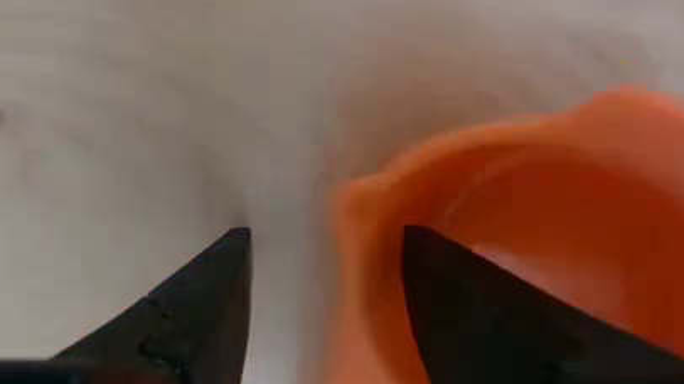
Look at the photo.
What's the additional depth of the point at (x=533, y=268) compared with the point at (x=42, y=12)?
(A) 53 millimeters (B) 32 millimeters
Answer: (A) 53 millimeters
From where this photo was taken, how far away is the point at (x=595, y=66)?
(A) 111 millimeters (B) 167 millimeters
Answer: (A) 111 millimeters
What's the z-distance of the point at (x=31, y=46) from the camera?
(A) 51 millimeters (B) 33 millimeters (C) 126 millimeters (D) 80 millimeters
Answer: (D) 80 millimeters
